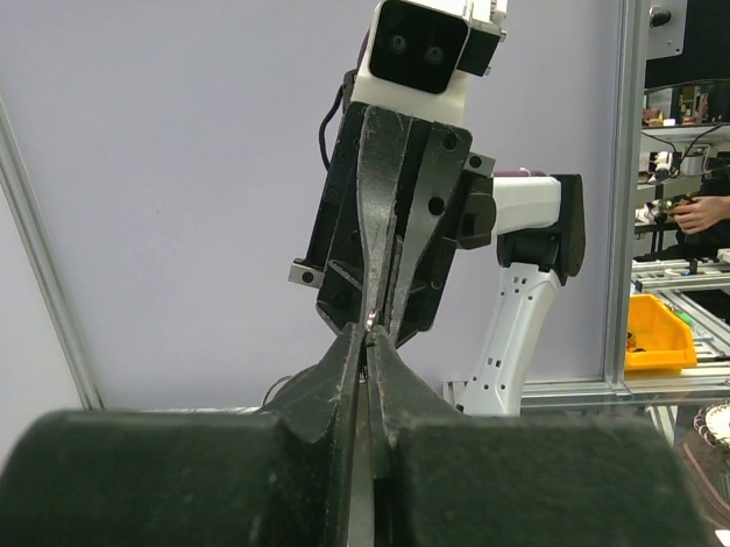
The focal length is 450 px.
Could you estimate how far point (718, 341) is from the camera? Give it in centimeters. Return JSON.

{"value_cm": 88.0}

I'd like the distance from the camera to point (601, 204). Give it in centimeters. Return JSON.

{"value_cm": 71.0}

which of point (404, 212) and point (677, 325) does the camera see from farther away
Return JSON.

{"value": "point (677, 325)"}

need distance point (685, 397) to point (718, 341)
Give it in centimeters. Return JSON.

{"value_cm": 23.1}

For this image, determine the depth of point (703, 16). Give it in centimeters. Return JSON.

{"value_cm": 66.1}

Please give distance of point (601, 204) from point (597, 26). Give it in centimeters. Return JSON.

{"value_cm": 25.6}

Depth estimate for point (597, 26), please. Give it in centimeters. Return JSON.

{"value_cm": 63.2}

Given 100 centimetres, is point (685, 397) nearer the camera than that? Return JSON.

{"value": true}

